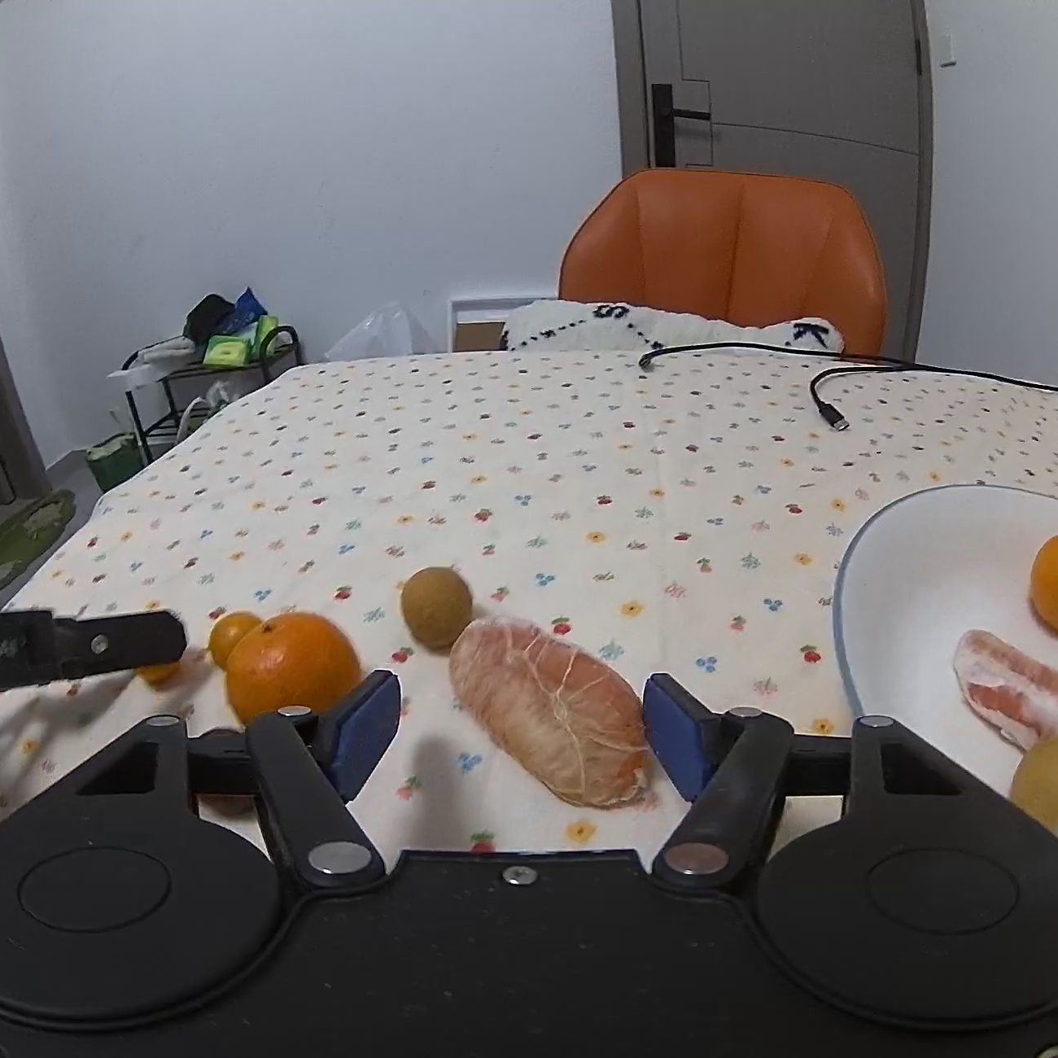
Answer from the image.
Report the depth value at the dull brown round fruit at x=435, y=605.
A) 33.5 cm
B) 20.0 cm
B)
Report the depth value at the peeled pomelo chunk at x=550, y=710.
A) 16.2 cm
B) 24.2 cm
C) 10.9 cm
A)
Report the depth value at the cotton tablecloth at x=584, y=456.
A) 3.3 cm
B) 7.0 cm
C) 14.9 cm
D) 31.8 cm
D)
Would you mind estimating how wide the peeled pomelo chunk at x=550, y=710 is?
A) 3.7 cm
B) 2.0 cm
A)
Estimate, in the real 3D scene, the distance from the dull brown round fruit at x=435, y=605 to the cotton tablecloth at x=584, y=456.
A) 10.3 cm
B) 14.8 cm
B)
